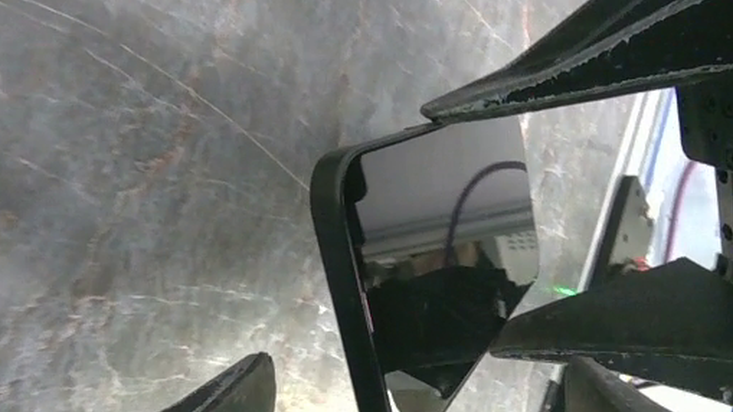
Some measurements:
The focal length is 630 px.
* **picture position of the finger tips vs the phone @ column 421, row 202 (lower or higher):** lower
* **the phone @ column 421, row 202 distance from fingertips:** 4.1 centimeters
